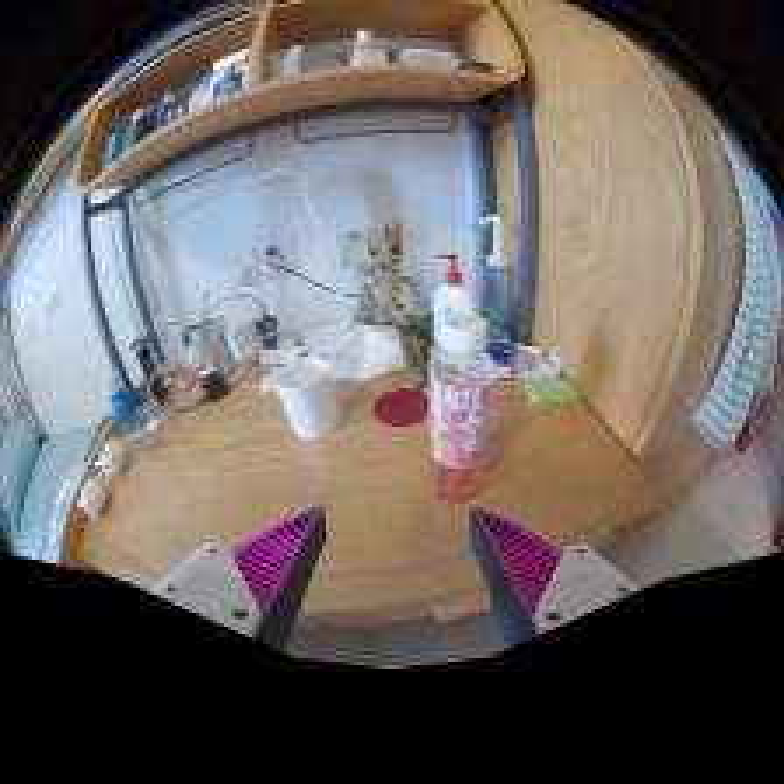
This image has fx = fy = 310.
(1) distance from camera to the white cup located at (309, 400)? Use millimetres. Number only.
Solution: 375
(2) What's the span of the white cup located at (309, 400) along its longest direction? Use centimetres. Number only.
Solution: 11.9
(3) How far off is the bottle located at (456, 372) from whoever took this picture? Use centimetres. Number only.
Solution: 22.7
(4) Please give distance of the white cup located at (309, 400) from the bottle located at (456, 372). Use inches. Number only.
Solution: 8.4
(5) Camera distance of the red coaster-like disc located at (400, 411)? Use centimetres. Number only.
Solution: 44.8
